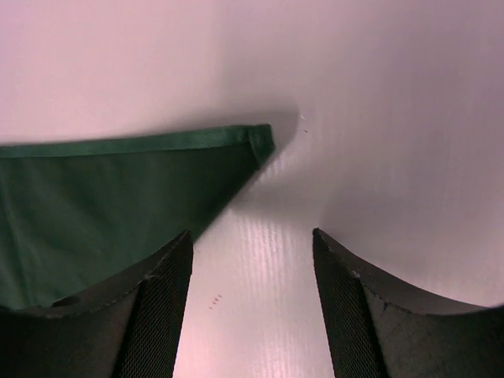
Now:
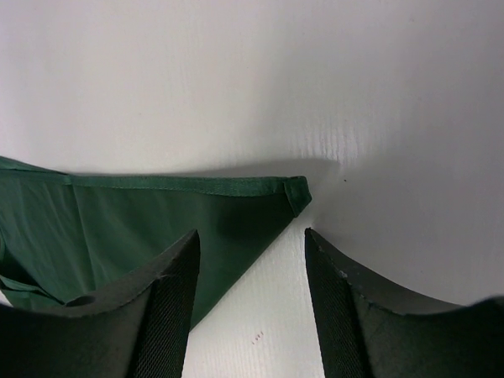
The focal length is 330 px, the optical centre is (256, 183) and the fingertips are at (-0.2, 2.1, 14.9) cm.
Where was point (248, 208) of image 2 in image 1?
[208, 162]
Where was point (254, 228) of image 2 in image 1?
[214, 184]
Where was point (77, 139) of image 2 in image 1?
[0, 104]
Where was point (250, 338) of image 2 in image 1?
[207, 302]
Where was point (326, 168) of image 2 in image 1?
[290, 114]
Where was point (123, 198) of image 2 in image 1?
[59, 168]
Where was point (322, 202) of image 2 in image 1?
[287, 152]
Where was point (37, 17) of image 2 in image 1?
out of view
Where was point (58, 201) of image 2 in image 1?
out of view
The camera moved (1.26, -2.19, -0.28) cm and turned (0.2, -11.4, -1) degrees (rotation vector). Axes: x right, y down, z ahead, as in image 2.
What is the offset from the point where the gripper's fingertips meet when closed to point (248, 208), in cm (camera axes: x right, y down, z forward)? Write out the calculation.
In image 1: (208, 162)
Lens distortion: small
Corrected for the turn = (208, 162) rotated by (-0.2, 11.4, 1) degrees = (274, 163)
Parallax in y = 163 - 208 = -45 px
Pixels from centre = 163 - 183 = -20 px
Depth = (focal length · move down - pixels from centre · move ahead) / parallax = (330 · (-2.19) - (-20) · (-0.28)) / (-45) = (-722.7 - 5.6) / (-45) = -728.3 / (-45) = 16.2 cm
Right of the camera = (x - centre x) · depth / focal length = (248 - 256) · 16.2 / 330 = -0.4 cm
Down from the camera = (y - centre y) · depth / focal length = (208 - 183) · 16.2 / 330 = 1.2 cm
Offset = (right, down, depth) - fingertips = (-0.4, 1.2, 16.2) - (-0.2, 2.1, 14.9) = (-0.2, -0.9, 1.3) cm
Between the fingers? maybe
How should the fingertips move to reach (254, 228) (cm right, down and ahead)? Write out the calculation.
In image 1: (214, 184)
Lens distortion: small
Corrected for the turn = (214, 184) rotated by (-0.2, 11.4, 1) degrees = (280, 185)
Parallax in y = 185 - 228 = -43 px
Pixels from centre = 185 - 183 = 2 px
Depth = (focal length · move down - pixels from centre · move ahead) / parallax = (330 · (-2.19) - 2 · (-0.28)) / (-43) = (-722.7 - (-0.56)) / (-43) = -722.14 / (-43) = 16.8 cm
Right of the camera = (x - centre x) · depth / focal length = (254 - 256) · 16.8 / 330 = -0.1 cm
Down from the camera = (y - centre y) · depth / focal length = (228 - 183) · 16.8 / 330 = 2.3 cm
Offset = (right, down, depth) - fingertips = (-0.1, 2.3, 16.8) - (-0.2, 2.1, 14.9) = (0.1, 0.2, 1.9) cm
Between the fingers? maybe
